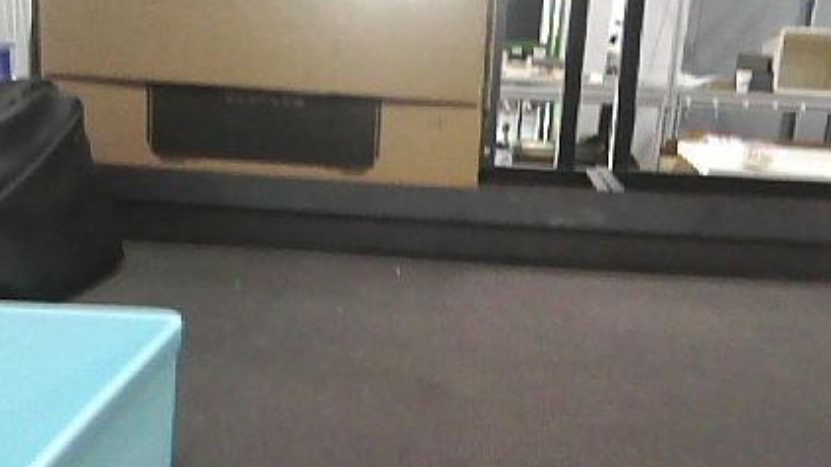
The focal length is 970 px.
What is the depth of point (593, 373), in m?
0.73
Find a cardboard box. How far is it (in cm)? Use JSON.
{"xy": [266, 66], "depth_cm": 104.0}
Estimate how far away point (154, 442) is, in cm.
46.2
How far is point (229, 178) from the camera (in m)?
1.06
